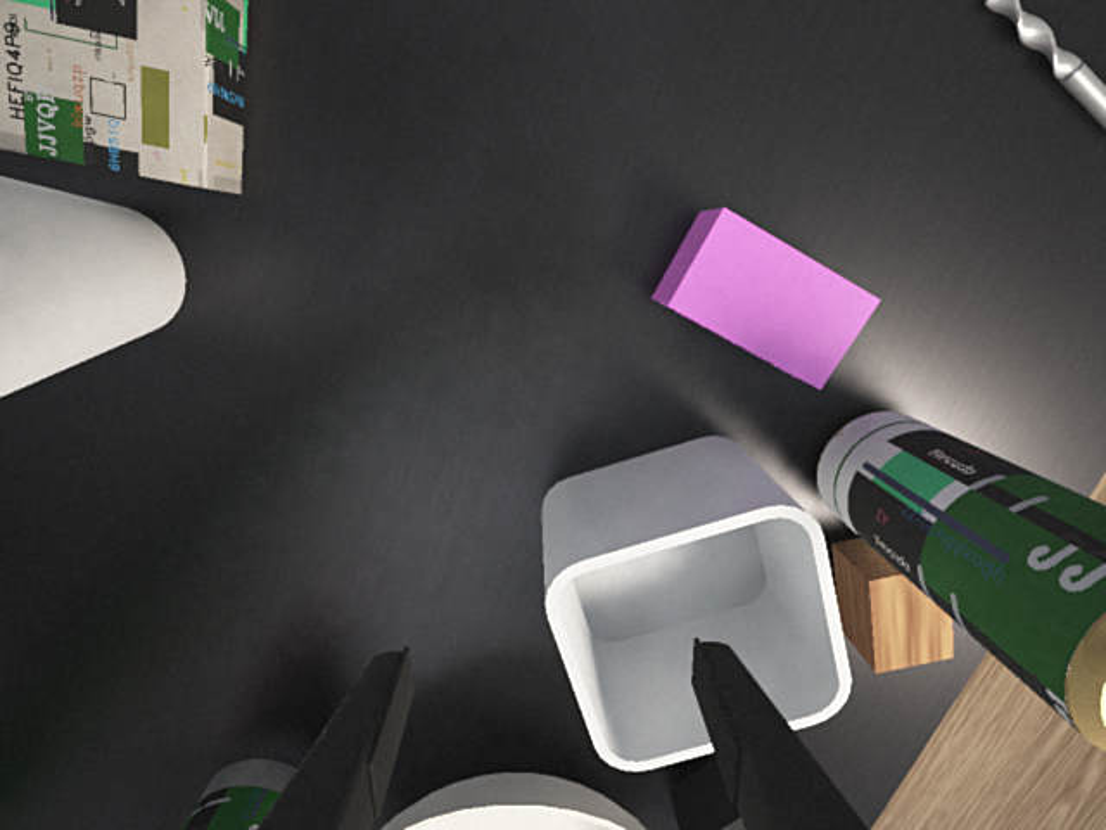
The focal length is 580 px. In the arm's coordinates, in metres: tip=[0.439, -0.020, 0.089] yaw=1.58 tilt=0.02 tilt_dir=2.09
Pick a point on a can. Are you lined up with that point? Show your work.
Can: pixel (984, 550)
Where the gripper would land: (537, 390)
Error right in the image ≈ 0.125 m
Error up in the image ≈ -0.026 m
Image right, in the arm's axes = (cos(yaw), sin(yaw)) = (cos(1.58), sin(1.58)) = (-0.009, 1.000)
Image up, in the arm's axes = (-sin(yaw), cos(yaw)) = (-1.000, -0.009)
Move = error right × image right + error up × image up = 0.125 × (-0.009, 1.000) + (-0.026) × (-1.000, -0.009) = (0.025, 0.125) m
Target = tip + move = (0.439, -0.020) + (0.025, 0.125) = (0.464, 0.105) m
Distance to move = √(0.025² + 0.125²) = 0.127 m
Lined up (within 0.02 m)? 0.127 ≥ 0.02, so no
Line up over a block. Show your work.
Block: pixel (764, 296)
Where the gripper would land: (537, 390)
Error right in the image ≈ 0.081 m
Error up in the image ≈ 0.040 m
Image right, in the arm's axes = (cos(yaw), sin(yaw)) = (cos(1.58), sin(1.58)) = (-0.009, 1.000)
Image up, in the arm's axes = (-sin(yaw), cos(yaw)) = (-1.000, -0.009)
Move = error right × image right + error up × image up = 0.081 × (-0.009, 1.000) + 0.040 × (-1.000, -0.009) = (-0.041, 0.081) m
Target = tip + move = (0.439, -0.020) + (-0.041, 0.081) = (0.398, 0.061) m
Distance to move = √((-0.041)² + 0.081²) = 0.091 m
Lined up to begin with (within 0.02 m)? 0.091 ≥ 0.02, so no
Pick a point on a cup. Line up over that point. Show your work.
Cup: pixel (76, 280)
Where the gripper would land: (537, 390)
Error right in the image ≈ -0.129 m
Error up in the image ≈ 0.051 m
Image right, in the arm's axes = (cos(yaw), sin(yaw)) = (cos(1.58), sin(1.58)) = (-0.009, 1.000)
Image up, in the arm's axes = (-sin(yaw), cos(yaw)) = (-1.000, -0.009)
Move = error right × image right + error up × image up = -0.129 × (-0.009, 1.000) + 0.051 × (-1.000, -0.009) = (-0.050, -0.129) m
Target = tip + move = (0.439, -0.020) + (-0.050, -0.129) = (0.389, -0.149) m
Distance to move = √((-0.050)² + (-0.129)²) = 0.138 m
Lined up to begin with (within 0.02 m)? 0.138 ≥ 0.02, so no
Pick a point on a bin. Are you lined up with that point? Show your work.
Bin: pixel (686, 595)
Where the gripper would land: (537, 390)
Error right in the image ≈ 0.067 m
Error up in the image ≈ -0.100 m
Image right, in the arm's axes = (cos(yaw), sin(yaw)) = (cos(1.58), sin(1.58)) = (-0.009, 1.000)
Image up, in the arm's axes = (-sin(yaw), cos(yaw)) = (-1.000, -0.009)
Move = error right × image right + error up × image up = 0.067 × (-0.009, 1.000) + (-0.100) × (-1.000, -0.009) = (0.099, 0.068) m
Target = tip + move = (0.439, -0.020) + (0.099, 0.068) = (0.538, 0.048) m
Distance to move = √(0.099² + 0.068²) = 0.120 m
Lined up (within 0.02 m)? 0.120 ≥ 0.02, so no
